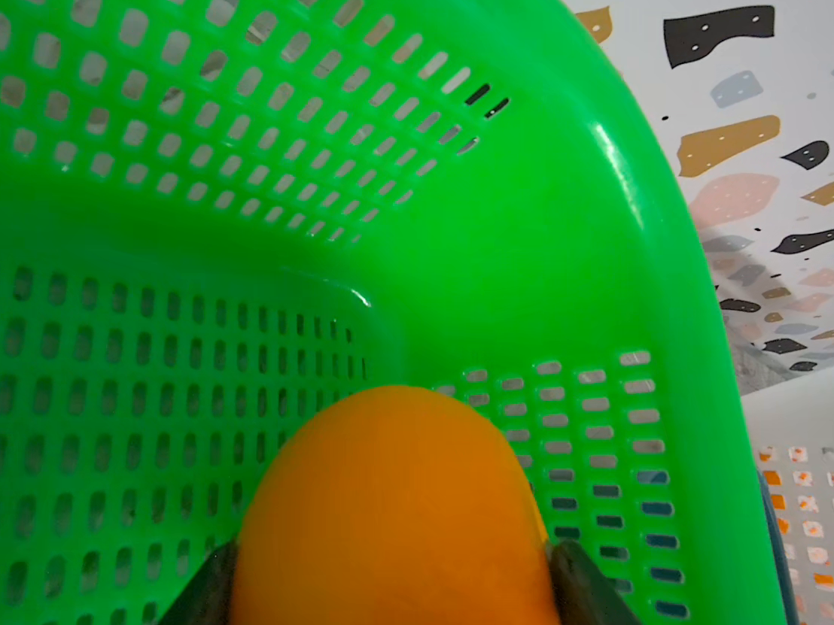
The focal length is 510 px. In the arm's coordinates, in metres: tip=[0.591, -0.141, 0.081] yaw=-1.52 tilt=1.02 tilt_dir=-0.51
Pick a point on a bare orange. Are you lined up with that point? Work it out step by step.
Bare orange: pixel (396, 550)
Where the gripper would land if lowered vertically: (390, 571)
Error right in the image ≈ -0.014 m
Error up in the image ≈ 0.007 m
Image right, in the arm's axes = (cos(yaw), sin(yaw)) = (cos(-1.52), sin(-1.52)) = (0.051, -0.999)
Image up, in the arm's axes = (-sin(yaw), cos(yaw)) = (0.999, 0.051)
Move = error right · image right + error up · image up = -0.014 · (0.051, -0.999) + 0.007 · (0.999, 0.051) = (0.006, 0.014) m
Target = tip + move = (0.591, -0.141) + (0.006, 0.014) = (0.597, -0.127) m
Distance to move = √(0.006² + 0.014²) = 0.015 m
Lined up (within 0.02 m)? 0.015 < 0.02, so yes
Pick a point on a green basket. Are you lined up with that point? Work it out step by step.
Green basket: pixel (576, 223)
Where the gripper would land if lowered vertically: (390, 571)
Error right in the image ≈ 0.038 m
Error up in the image ≈ 0.070 m
Image right, in the arm's axes = (cos(yaw), sin(yaw)) = (cos(-1.52), sin(-1.52)) = (0.051, -0.999)
Image up, in the arm's axes = (-sin(yaw), cos(yaw)) = (0.999, 0.051)
Move = error right · image right + error up · image up = 0.038 · (0.051, -0.999) + 0.070 · (0.999, 0.051) = (0.072, -0.034) m
Target = tip + move = (0.591, -0.141) + (0.072, -0.034) = (0.663, -0.175) m
Distance to move = √(0.072² + (-0.034)²) = 0.080 m
Lined up (within 0.02 m)? 0.080 ≥ 0.02, so no
